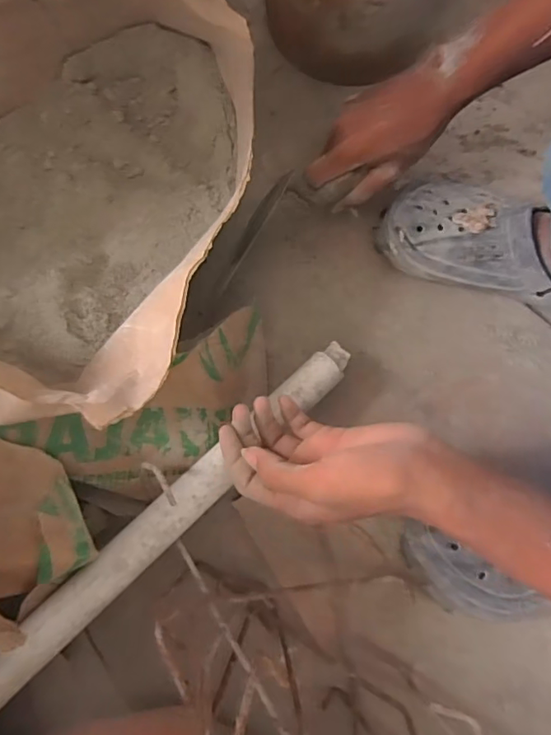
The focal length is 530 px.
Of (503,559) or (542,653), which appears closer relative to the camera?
(503,559)

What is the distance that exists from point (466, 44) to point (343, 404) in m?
0.319

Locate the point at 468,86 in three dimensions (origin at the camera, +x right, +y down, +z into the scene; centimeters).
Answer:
(15.3, -23.3, 43.6)

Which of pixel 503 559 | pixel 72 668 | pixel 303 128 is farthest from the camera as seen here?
pixel 303 128

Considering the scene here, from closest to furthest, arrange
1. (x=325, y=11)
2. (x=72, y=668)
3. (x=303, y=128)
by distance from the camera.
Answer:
(x=72, y=668) < (x=325, y=11) < (x=303, y=128)

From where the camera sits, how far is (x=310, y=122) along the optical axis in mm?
575

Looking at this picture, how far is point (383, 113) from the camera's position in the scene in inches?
17.94

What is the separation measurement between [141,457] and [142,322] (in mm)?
115

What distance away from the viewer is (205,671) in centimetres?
36.2

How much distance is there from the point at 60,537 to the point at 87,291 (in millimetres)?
220

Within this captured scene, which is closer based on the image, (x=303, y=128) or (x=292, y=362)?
(x=292, y=362)

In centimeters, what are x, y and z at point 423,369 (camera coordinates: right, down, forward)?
(13.6, -0.3, 53.0)

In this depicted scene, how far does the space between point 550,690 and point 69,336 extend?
0.495m

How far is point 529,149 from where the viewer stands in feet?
1.979

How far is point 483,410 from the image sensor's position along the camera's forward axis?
0.525 meters

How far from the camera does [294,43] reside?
54.2 cm

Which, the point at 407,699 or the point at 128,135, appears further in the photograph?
the point at 128,135

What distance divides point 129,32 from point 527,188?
442mm

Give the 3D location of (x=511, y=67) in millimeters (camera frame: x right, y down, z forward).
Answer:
(183, -242, 428)

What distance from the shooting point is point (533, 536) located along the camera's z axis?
1.123 feet

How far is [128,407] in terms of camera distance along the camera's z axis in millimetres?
335

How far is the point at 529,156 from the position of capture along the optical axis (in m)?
0.601
